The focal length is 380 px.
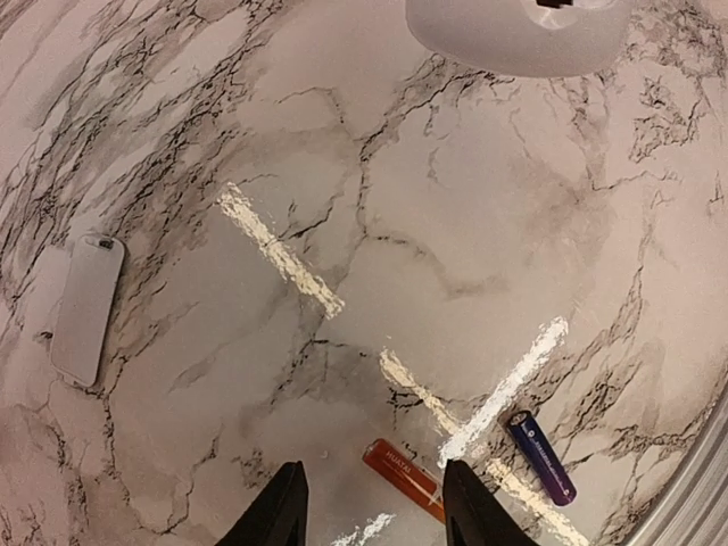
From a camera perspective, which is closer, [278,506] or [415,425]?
[278,506]

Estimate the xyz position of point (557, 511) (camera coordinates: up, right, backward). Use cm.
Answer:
(-9.3, 7.5, -12.3)

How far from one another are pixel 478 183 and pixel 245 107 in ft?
0.323

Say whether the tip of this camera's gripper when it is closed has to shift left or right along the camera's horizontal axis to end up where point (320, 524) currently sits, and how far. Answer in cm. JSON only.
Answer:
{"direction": "left", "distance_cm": 2.0}

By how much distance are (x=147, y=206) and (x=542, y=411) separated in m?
0.172

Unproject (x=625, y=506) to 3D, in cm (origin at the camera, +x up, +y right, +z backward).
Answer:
(-10.0, 11.2, -12.4)

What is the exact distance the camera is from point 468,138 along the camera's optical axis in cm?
14.2

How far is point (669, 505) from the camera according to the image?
124 mm

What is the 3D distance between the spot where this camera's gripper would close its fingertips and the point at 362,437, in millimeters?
33

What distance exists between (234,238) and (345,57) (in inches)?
3.53

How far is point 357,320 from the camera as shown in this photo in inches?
5.16

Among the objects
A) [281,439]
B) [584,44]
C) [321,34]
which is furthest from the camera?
[321,34]

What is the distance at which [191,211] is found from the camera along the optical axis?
13.4cm

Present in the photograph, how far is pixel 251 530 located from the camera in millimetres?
61

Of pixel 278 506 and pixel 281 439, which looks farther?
pixel 281 439

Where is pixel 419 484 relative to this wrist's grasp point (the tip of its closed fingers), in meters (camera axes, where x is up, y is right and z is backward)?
(-0.015, 0.015, -0.024)

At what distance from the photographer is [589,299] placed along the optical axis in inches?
5.32

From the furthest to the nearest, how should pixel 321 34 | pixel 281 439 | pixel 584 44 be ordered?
pixel 321 34
pixel 281 439
pixel 584 44

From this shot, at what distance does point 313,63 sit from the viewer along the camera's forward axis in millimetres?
144

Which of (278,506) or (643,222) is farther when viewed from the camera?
(643,222)

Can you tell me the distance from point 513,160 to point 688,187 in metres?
0.105

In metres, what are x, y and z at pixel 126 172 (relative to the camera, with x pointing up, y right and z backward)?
(0.046, -0.103, -0.135)

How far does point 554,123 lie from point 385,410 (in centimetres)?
13.7

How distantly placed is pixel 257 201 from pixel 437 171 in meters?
0.068

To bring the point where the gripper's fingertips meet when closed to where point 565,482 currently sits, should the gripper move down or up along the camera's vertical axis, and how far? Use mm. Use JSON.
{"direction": "down", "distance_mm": 22}

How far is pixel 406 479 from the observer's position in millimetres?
117

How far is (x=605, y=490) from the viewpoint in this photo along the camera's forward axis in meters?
0.125
